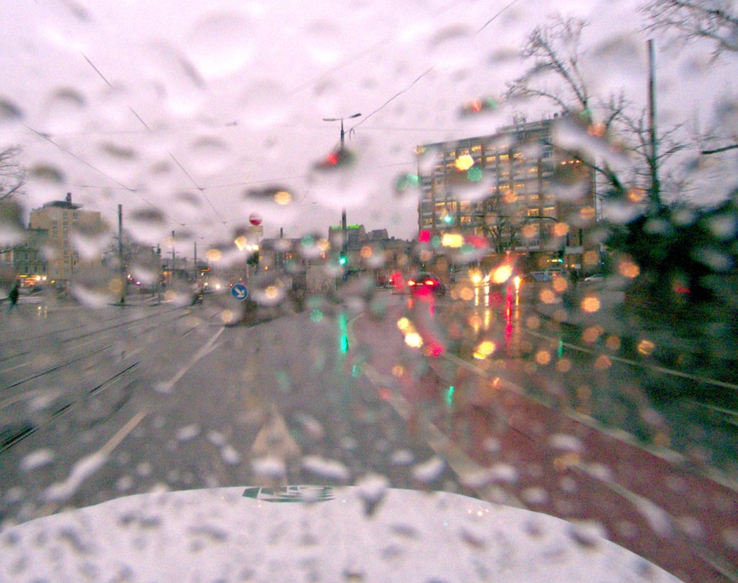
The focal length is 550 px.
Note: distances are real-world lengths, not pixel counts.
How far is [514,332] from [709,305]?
6864 centimetres

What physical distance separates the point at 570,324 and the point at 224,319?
38.5 feet

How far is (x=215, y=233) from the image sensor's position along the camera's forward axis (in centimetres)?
1816

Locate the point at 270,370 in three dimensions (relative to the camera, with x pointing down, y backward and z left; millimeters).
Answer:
(2674, -18554, 3489)

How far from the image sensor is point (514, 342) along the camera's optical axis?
83848 mm

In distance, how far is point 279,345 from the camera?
734 inches

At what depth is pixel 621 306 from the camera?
1014 inches

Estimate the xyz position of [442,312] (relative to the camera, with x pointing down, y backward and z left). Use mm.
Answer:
(1621, -46201, -5493)

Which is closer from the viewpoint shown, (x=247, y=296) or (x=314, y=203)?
(x=247, y=296)

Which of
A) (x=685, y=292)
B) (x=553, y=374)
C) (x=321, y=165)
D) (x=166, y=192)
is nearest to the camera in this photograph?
(x=553, y=374)

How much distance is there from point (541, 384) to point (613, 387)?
930 millimetres

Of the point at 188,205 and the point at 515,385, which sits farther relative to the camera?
the point at 188,205

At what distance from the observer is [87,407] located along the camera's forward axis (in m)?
6.48

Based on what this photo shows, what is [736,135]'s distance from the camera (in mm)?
25980

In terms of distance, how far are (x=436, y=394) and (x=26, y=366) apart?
7594mm

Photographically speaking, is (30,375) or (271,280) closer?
(30,375)

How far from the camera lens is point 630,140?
32938mm

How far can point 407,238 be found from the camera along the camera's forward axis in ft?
152

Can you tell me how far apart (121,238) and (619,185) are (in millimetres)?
31509

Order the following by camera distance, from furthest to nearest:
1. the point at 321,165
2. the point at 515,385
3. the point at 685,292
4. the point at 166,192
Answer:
1. the point at 321,165
2. the point at 166,192
3. the point at 685,292
4. the point at 515,385

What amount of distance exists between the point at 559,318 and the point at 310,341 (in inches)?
361

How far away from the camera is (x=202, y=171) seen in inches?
860

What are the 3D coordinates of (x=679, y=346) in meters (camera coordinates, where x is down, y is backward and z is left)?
(1.16, -13.32, -6.56)
